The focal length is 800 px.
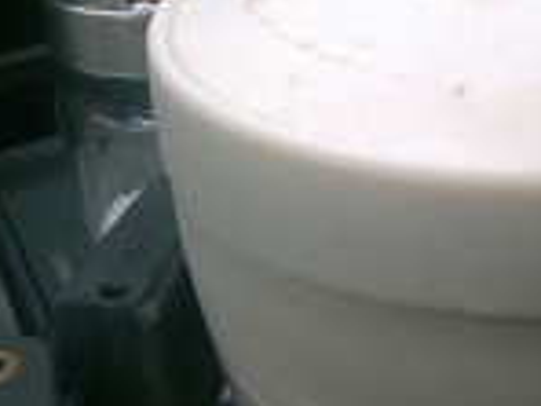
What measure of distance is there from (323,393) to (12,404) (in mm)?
26

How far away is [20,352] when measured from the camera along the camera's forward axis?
0.078 meters

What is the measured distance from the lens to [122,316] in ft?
0.262

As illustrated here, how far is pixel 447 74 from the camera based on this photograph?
0.196ft

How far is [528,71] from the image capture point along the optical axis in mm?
59

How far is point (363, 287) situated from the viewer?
2.25 inches

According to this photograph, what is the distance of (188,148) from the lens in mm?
64

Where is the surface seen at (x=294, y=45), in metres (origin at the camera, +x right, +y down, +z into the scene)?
(0.002, -0.013, 0.065)

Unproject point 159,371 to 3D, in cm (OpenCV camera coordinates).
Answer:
(-1.1, 1.6, 8.1)

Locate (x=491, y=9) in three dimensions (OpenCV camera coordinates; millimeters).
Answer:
(20, -17, 68)

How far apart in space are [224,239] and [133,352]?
2.2cm

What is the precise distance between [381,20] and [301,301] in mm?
25

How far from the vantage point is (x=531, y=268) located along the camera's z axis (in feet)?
0.171

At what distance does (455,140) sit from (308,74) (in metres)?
0.014

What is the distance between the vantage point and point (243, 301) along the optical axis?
0.221ft

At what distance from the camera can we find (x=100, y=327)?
8.1 cm
